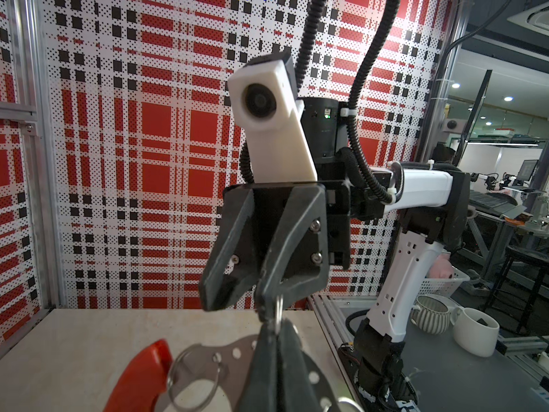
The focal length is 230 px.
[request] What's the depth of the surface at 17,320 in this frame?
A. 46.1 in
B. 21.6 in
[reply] B. 21.6 in
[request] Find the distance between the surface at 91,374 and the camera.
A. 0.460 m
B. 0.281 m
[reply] A. 0.460 m
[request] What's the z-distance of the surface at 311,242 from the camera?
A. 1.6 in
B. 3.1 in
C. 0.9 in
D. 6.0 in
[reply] D. 6.0 in
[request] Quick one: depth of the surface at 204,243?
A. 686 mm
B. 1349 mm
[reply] A. 686 mm
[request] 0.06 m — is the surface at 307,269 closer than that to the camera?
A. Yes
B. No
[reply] B. No
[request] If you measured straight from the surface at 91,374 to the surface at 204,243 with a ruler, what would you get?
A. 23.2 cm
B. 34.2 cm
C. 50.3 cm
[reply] B. 34.2 cm
